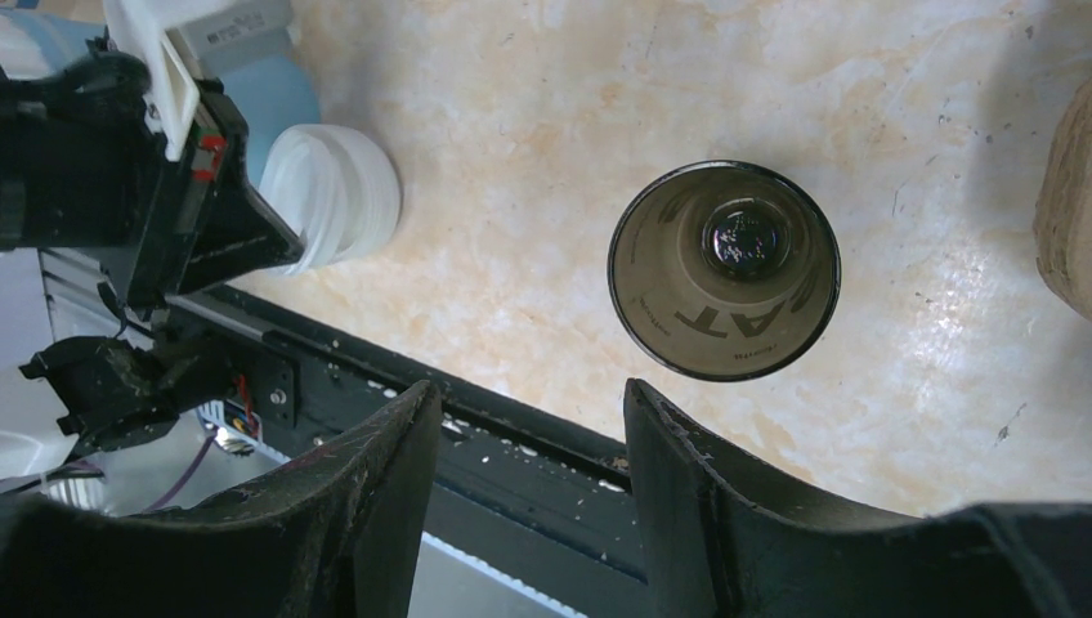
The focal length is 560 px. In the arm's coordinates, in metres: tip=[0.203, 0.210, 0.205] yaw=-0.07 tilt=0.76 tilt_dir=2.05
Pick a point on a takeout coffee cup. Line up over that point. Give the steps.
Takeout coffee cup: at (724, 268)
Going straight down, the gripper lands at: (655, 299)
Error right in the image ≈ 0.021 m
Error up in the image ≈ 0.007 m
Image right, in the arm's axes = (cos(yaw), sin(yaw)) = (cos(-0.07), sin(-0.07)) = (0.998, -0.070)
Image up, in the arm's axes = (-sin(yaw), cos(yaw)) = (0.070, 0.998)
Move = error right × image right + error up × image up = 0.021 × (0.998, -0.070) + 0.007 × (0.070, 0.998) = (0.021, 0.006) m
Goal = tip + move = (0.203, 0.210) + (0.021, 0.006) = (0.224, 0.216) m
Length of the move = √(0.021² + 0.006²) = 0.022 m
Already lined up (within 0.02 m)? 0.022 ≥ 0.02, so no
